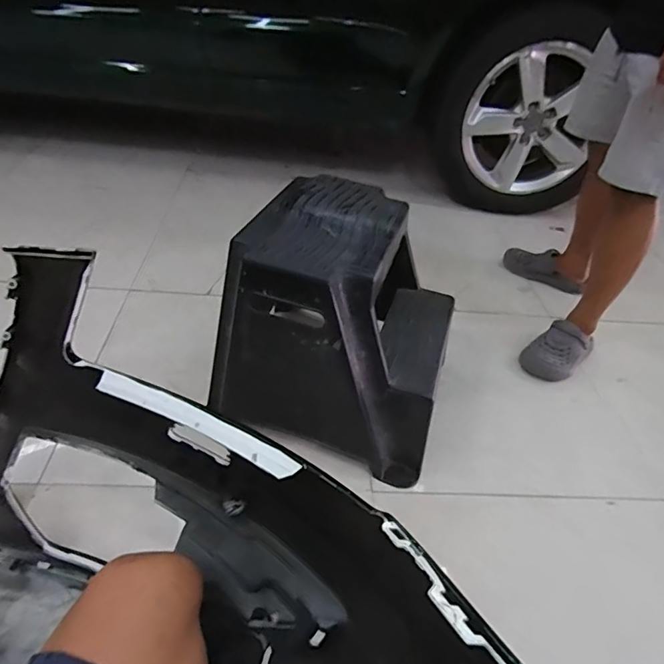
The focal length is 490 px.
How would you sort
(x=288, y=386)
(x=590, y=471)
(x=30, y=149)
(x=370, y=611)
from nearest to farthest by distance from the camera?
(x=370, y=611) < (x=288, y=386) < (x=590, y=471) < (x=30, y=149)

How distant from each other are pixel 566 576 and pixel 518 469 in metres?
0.230

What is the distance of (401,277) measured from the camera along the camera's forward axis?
1.108 m

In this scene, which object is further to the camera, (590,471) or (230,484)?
(590,471)

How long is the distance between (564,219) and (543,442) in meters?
1.241

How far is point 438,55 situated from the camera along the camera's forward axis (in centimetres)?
178.0

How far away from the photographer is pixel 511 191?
6.303 ft

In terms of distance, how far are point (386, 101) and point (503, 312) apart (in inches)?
56.52

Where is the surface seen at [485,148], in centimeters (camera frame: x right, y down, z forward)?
(58.3, -69.7, 186.8)

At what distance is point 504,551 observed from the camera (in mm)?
837

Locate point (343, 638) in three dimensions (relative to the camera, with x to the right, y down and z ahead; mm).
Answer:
(11, 314, 504)

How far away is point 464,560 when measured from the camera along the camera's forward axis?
0.804 m

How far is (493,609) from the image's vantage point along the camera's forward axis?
0.751 metres

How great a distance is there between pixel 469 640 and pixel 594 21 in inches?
72.94

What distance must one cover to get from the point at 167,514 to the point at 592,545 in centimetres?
77.6

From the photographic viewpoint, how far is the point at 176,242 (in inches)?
62.33

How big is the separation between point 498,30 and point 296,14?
1041mm

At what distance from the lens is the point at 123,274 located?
4.510 feet

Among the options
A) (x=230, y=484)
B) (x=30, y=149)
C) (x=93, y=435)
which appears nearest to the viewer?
(x=230, y=484)

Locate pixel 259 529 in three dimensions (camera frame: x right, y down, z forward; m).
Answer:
(-0.087, 0.237, 0.591)

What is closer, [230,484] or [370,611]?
[370,611]

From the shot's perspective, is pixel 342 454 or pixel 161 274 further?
pixel 161 274

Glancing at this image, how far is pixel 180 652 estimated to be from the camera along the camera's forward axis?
41.5 cm
